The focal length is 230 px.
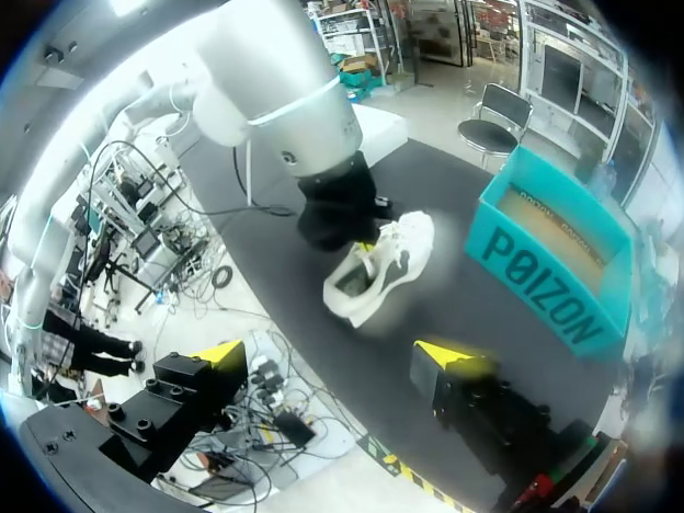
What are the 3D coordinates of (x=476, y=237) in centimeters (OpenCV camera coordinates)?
(26.7, -3.9, 40.4)

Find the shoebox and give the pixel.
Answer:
(548, 260)

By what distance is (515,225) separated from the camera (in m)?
0.301

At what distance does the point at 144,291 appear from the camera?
175.2 cm

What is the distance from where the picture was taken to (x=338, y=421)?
34.28 inches

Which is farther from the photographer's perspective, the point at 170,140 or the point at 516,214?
the point at 170,140

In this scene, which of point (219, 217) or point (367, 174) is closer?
point (367, 174)

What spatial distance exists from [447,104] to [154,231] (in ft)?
11.509

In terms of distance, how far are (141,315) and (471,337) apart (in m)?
2.568

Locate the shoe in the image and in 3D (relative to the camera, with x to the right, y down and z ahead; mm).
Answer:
[378, 271], at (64, 26, 402)

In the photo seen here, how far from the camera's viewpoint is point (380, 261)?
16.15 inches

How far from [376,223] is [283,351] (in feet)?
3.367

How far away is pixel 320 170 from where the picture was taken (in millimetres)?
211

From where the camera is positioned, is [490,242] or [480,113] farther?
[480,113]

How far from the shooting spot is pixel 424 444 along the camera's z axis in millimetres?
288

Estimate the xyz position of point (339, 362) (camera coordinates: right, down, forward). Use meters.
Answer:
(-0.004, 0.199, 0.406)

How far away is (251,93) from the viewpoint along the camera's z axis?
0.141 m

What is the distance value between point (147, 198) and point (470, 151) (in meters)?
3.817

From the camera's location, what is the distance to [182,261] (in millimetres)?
1699
